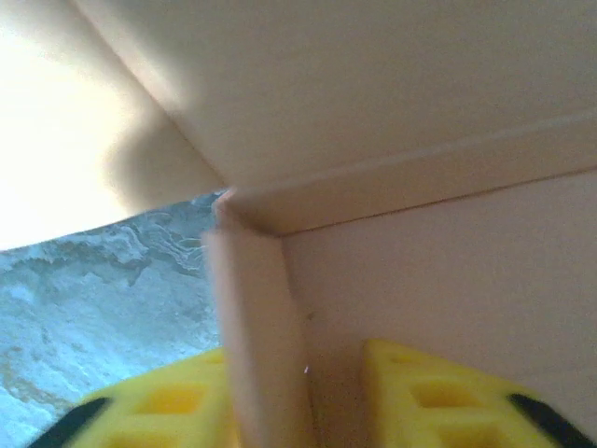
<question>Is it the case that the spot at pixel (x=346, y=268) is closer to the camera than the spot at pixel (x=113, y=381)? Return a boolean.</question>
<answer>true</answer>
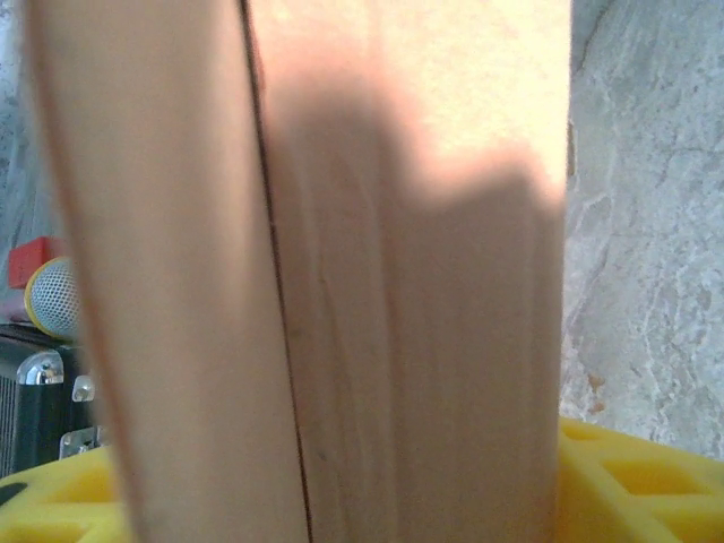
<question>Is it the case that the spot at pixel (x=592, y=281) is closer to the camera than the spot at pixel (x=424, y=480)? Return a boolean.</question>
<answer>false</answer>
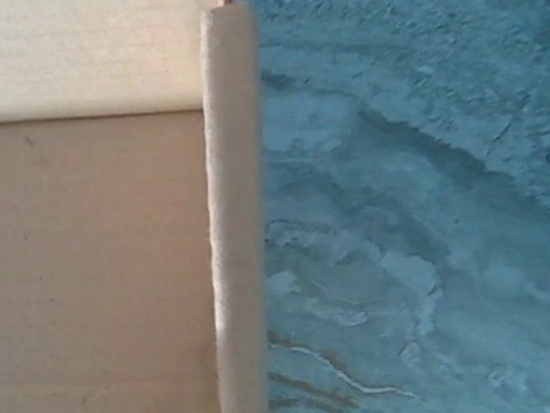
<question>Is it the case that the spot at pixel (x=224, y=106) is closer to the camera than the spot at pixel (x=437, y=134)? Return a boolean.</question>
<answer>true</answer>
